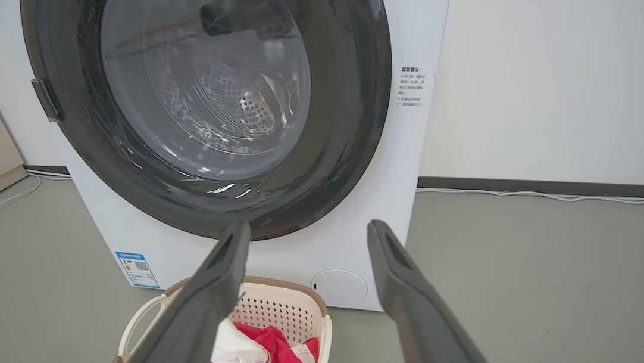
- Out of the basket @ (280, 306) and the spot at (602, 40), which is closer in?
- the basket @ (280, 306)
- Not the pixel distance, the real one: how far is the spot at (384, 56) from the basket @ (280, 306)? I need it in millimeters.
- 444 millimeters
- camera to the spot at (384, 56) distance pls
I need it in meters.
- 0.341 meters
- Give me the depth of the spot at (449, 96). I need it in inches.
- 38.0 inches
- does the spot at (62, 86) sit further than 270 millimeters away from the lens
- yes
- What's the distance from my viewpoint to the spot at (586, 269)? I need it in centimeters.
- 74.7 centimeters
